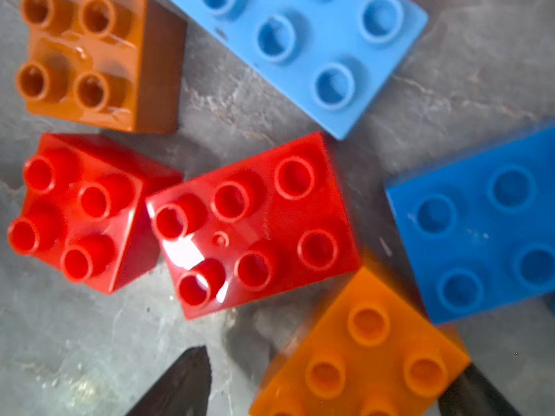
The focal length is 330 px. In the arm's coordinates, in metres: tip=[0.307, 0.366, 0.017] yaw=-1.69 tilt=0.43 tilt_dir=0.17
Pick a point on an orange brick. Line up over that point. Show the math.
Orange brick: pixel (107, 80)
Where the gripper would land: (323, 363)
Error right in the image ≈ -0.048 m
Error up in the image ≈ 0.072 m
Image right, in the arm's axes = (cos(yaw), sin(yaw)) = (cos(-1.69), sin(-1.69)) = (-0.119, -0.993)
Image up, in the arm's axes = (-sin(yaw), cos(yaw)) = (0.993, -0.119)
Move = error right × image right + error up × image up = -0.048 × (-0.119, -0.993) + 0.072 × (0.993, -0.119) = (0.077, 0.039) m
Goal = tip + move = (0.307, 0.366) + (0.077, 0.039) = (0.384, 0.405) m
Distance to move = √(0.077² + 0.039²) = 0.086 m
Lined up to begin with (within 0.02 m)? 0.086 ≥ 0.02, so no
